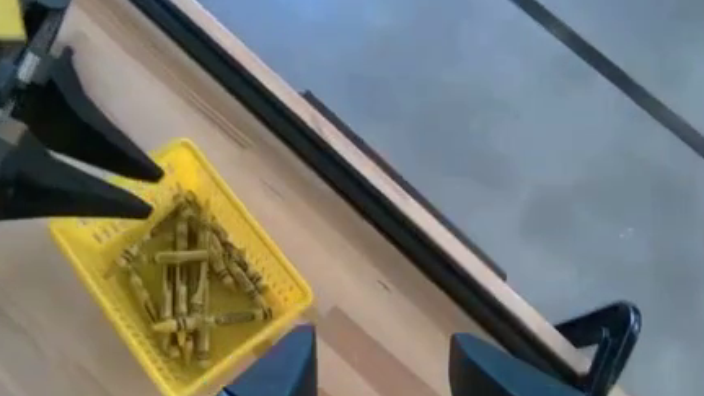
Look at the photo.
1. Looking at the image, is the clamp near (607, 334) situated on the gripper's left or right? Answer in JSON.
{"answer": "right"}
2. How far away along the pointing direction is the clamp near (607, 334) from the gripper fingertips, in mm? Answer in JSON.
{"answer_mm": 273}
